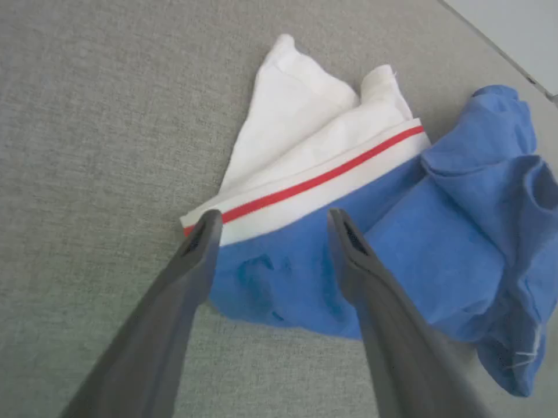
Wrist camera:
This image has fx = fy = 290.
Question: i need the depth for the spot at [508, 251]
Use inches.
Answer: 5.5in

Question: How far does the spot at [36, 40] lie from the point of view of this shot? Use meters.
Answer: 0.103m

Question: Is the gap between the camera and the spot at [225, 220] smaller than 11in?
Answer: yep

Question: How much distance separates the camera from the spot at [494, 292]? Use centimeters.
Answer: 14.0cm

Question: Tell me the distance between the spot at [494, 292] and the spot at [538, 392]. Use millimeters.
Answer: 246mm

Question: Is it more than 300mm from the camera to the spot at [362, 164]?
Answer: nope

